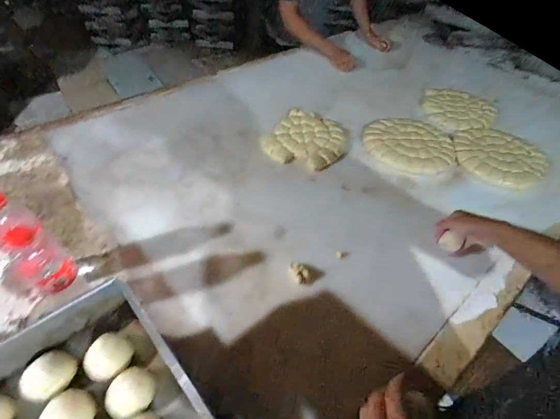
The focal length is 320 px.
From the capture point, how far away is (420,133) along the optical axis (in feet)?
3.223

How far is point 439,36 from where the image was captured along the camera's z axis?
1.186 meters

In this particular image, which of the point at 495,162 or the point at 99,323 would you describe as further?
the point at 495,162

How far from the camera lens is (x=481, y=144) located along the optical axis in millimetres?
967

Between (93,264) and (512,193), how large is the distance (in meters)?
1.038

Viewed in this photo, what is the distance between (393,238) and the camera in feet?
2.430

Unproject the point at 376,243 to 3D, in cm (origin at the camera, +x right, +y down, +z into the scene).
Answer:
(22.0, 7.8, 72.6)

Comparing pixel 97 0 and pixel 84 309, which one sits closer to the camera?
pixel 84 309

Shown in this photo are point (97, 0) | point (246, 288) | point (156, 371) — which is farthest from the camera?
point (97, 0)

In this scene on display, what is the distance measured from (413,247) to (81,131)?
971 millimetres

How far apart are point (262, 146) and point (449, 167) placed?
54.6cm

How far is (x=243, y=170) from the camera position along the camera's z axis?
0.916 meters

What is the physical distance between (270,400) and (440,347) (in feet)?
1.073

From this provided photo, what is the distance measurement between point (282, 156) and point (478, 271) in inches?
22.08

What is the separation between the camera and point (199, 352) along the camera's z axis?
562 mm

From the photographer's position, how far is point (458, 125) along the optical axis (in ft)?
3.354

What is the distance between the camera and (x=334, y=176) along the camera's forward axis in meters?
0.907

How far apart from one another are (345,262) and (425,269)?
0.175m

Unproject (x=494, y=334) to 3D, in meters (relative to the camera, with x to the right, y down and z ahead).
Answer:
(0.418, 0.243, 0.619)

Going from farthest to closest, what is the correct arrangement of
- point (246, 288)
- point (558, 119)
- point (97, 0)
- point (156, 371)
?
point (97, 0), point (558, 119), point (246, 288), point (156, 371)

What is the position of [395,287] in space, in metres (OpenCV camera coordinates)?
(0.252, 0.169, 0.691)

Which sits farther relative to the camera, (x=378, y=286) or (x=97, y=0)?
(x=97, y=0)

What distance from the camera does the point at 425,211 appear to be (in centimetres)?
81.8
